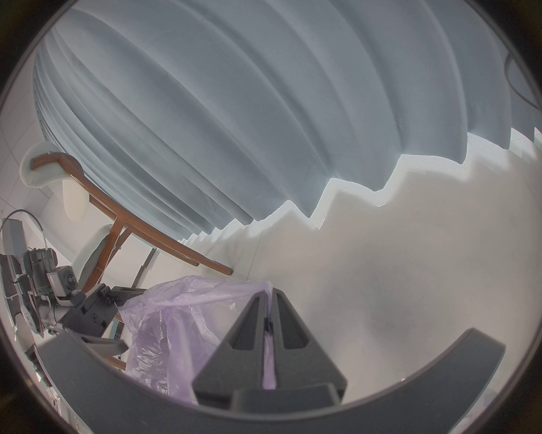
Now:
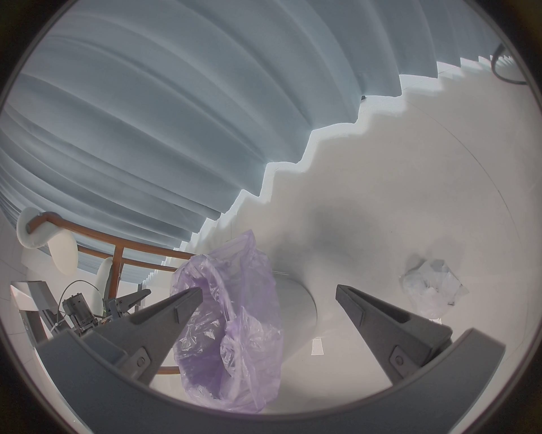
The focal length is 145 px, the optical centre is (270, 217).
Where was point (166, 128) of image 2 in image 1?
[212, 89]
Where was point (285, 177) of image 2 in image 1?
[351, 204]
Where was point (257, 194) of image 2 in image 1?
[308, 214]
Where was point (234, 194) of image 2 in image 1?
[277, 203]
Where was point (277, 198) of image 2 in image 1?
[333, 230]
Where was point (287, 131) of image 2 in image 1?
[378, 143]
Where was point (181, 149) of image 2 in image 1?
[225, 122]
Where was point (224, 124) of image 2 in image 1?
[293, 109]
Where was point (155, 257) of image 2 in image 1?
[173, 234]
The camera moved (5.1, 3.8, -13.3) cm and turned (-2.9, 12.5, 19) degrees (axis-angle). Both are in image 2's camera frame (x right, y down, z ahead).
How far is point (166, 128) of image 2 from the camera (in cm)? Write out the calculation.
Same point in image 1: (212, 89)
Lens distortion: too large to triangulate
Estimated depth ≈ 28.6 cm
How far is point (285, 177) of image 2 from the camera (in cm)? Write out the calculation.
Same point in image 1: (351, 204)
Lens distortion: too large to triangulate
Estimated depth ≈ 50.5 cm
